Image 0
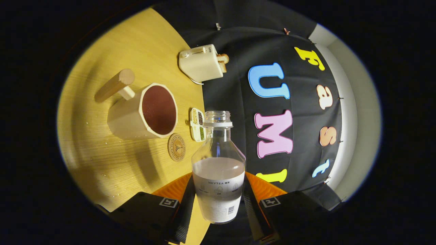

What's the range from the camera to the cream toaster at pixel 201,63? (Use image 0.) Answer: 37.6cm
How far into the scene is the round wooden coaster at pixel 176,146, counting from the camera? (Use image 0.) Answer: 28.2cm
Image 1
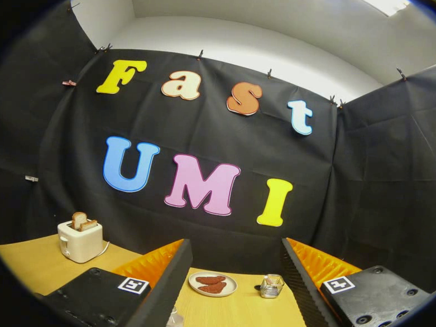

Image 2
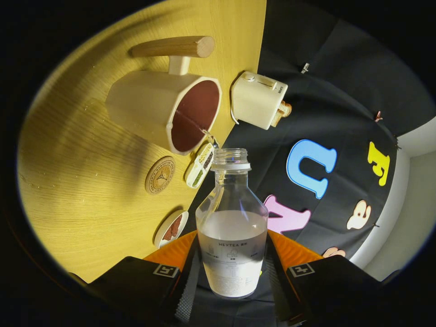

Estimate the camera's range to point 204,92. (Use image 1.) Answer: 100.1cm
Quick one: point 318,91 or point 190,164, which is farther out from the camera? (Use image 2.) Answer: Point 318,91
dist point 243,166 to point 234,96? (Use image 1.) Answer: 48.7cm
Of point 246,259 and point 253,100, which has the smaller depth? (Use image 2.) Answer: Point 246,259
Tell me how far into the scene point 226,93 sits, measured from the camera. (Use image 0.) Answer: 73.6cm
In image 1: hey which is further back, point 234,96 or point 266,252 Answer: Point 234,96
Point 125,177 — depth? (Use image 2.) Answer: 18.4cm
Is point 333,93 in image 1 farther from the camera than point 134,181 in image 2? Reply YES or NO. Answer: YES
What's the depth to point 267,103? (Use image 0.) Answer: 71.3cm
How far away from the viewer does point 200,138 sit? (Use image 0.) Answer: 43.2cm
